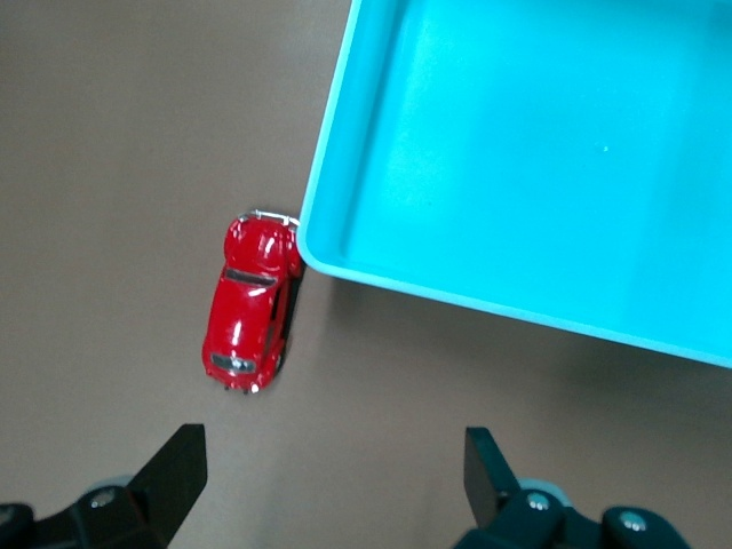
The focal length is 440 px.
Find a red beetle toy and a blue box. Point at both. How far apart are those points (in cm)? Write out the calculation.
Red beetle toy: at (248, 307), depth ≈ 25.3 cm
Blue box: at (366, 173), depth ≈ 28.3 cm
Offset in the image plane ≈ 10.7 cm
Depth offset = 28.3 - 25.3 = 3.0 cm
Total distance = sqrt(offset in the image plane^2 + depth offset^2) = sqrt(10.7^2 + 3.0^2) = 11.1 cm
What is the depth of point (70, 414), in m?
0.281
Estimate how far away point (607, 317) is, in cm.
28.5
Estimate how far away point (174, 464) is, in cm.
12.6
